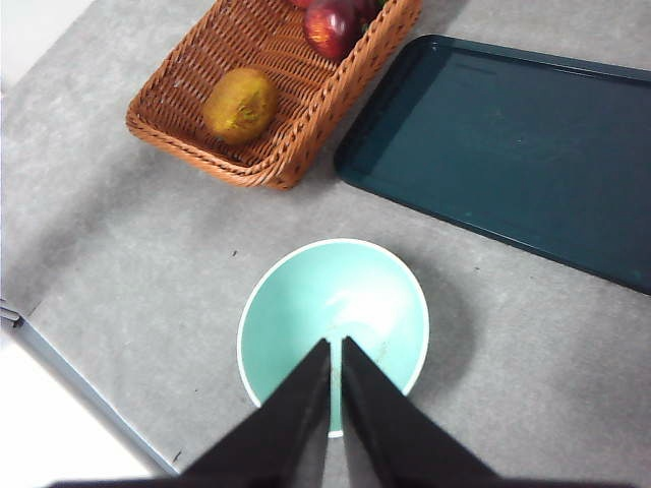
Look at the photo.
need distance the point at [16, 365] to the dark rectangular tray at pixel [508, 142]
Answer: 46.0cm.
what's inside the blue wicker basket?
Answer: The wicker basket is brown, not blue, and it holds a yellowish fruit-like item and some dark red ones.
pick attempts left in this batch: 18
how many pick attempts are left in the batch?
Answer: There are 18 pick attempts left.
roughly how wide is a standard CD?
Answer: About 12 cm across
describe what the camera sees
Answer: A grey surface with a pale mint bowl, a dark rectangular tray and a brown wicker basket of fruit-like items, with dark gripper fingers at the bottom edge.
